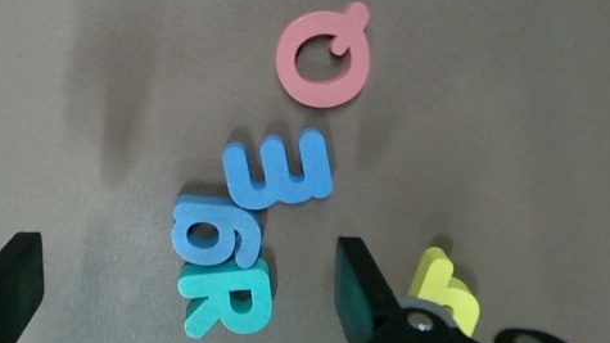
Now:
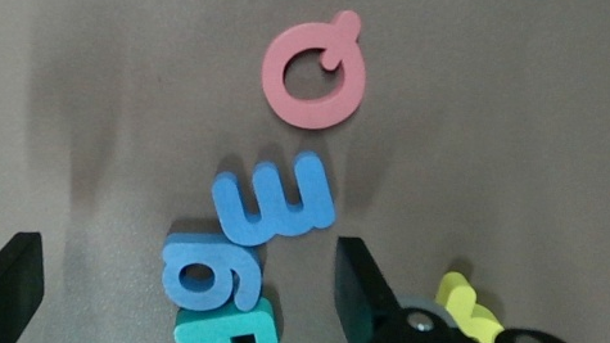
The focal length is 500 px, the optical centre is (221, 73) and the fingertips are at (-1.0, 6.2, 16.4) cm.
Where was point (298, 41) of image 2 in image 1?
[311, 27]
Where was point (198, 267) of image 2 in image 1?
[205, 226]
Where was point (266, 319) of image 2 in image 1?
[262, 277]
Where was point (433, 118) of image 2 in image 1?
[429, 106]
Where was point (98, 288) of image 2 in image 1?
[110, 240]
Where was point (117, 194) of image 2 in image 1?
[135, 156]
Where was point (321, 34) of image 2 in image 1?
[332, 22]
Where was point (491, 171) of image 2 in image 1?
[477, 157]
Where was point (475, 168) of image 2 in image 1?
[464, 154]
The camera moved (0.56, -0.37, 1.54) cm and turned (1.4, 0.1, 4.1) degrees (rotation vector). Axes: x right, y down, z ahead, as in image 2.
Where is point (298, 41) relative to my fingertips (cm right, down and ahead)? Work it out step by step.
In image 1: (311, 27)
Lens distortion: small
Without the rotation = (311, 27) rotated by (-1.4, -0.1, -4.1) degrees = (307, 33)
Parallax in x = 307 − 298 = 9 px, too small to triangulate
Depth by eye ≈ 15.3 cm
Right of the camera = (x − centre x) × depth ÷ focal length = (298 − 221) × 15.3 ÷ 500 = 2.4 cm
Down from the camera = (y − centre y) × depth ÷ focal length = (41 − 73) × 15.3 ÷ 500 = -1.0 cm
Offset = (right, down, depth) − fingertips = (2.4, -1.0, 15.3) − (-1.0, 6.2, 16.4) = (3.4, -7.2, -1.1) cm
Between the fingers? no
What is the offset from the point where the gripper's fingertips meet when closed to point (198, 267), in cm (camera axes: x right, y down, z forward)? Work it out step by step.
In image 1: (205, 226)
Lens distortion: small
Without the rotation = (205, 226) rotated by (-1.4, -0.1, -4.1) degrees = (216, 240)
Parallax in y = 240 − 267 = -27 px
Pixels from centre = 240 − 73 = 167 px
Depth = (focal length × move down − pixels from centre × move ahead) ÷ parallax = (500 × (-0.37) − 167 × 1.54) ÷ (-27) = (-185 − 257.18) ÷ (-27) = -442.18 ÷ (-27) = 16.4 cm
Right of the camera = (x − centre x) × depth ÷ focal length = (198 − 221) × 16.4 ÷ 500 = -0.8 cm
Down from the camera = (y − centre y) × depth ÷ focal length = (267 − 73) × 16.4 ÷ 500 = 6.4 cm
Offset = (right, down, depth) − fingertips = (-0.8, 6.4, 16.4) − (-1.0, 6.2, 16.4) = (0.2, 0.2, 0.0) cm
Between the fingers? yes
